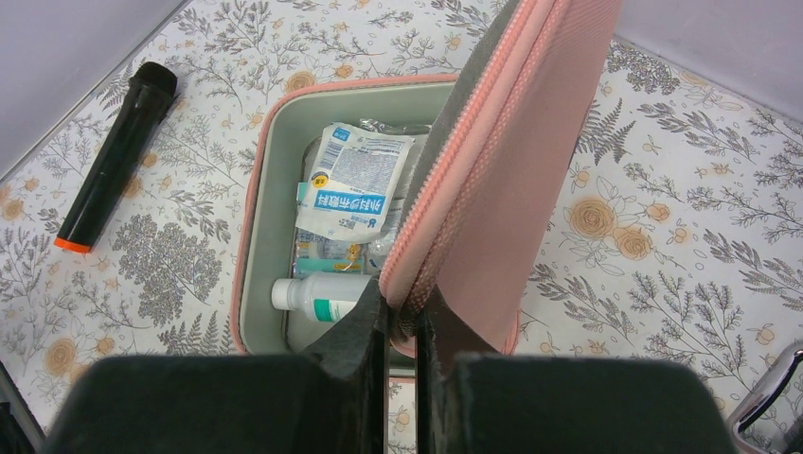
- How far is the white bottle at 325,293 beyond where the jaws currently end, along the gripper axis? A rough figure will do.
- ~11 cm.
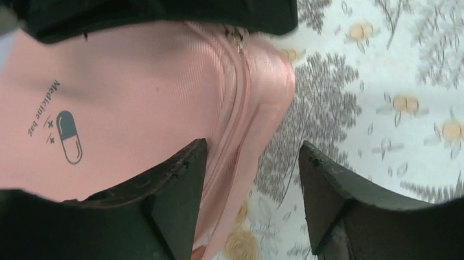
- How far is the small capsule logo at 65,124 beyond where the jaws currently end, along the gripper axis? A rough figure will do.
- ~4 cm.
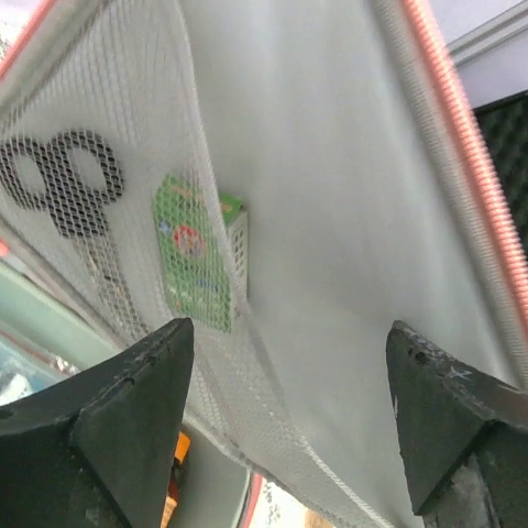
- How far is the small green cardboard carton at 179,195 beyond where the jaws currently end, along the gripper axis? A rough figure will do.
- ~6 cm.
